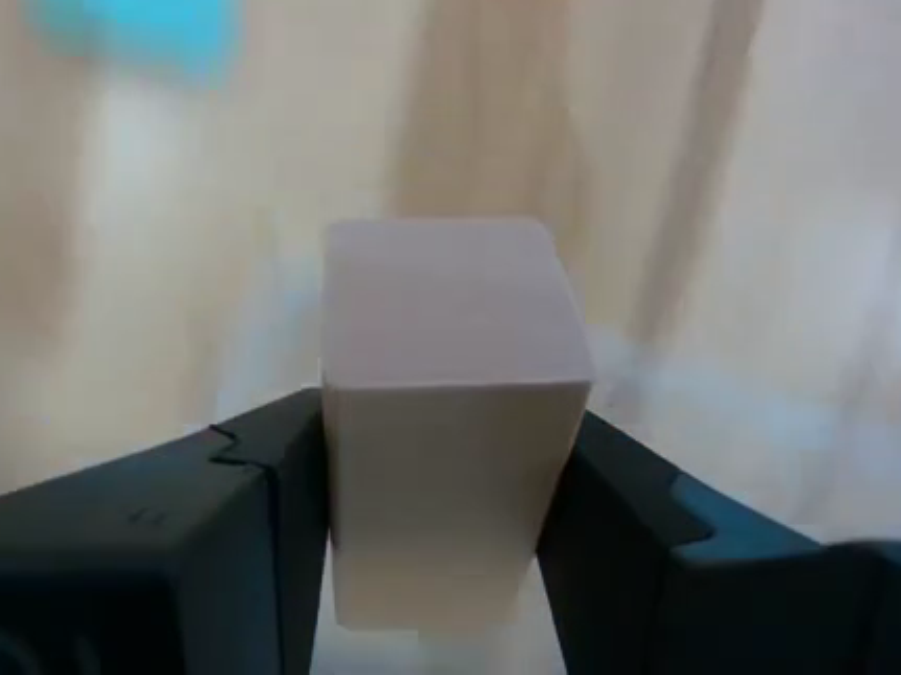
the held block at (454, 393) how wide approximately 2.9cm
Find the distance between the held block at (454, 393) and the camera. approximately 7.4cm
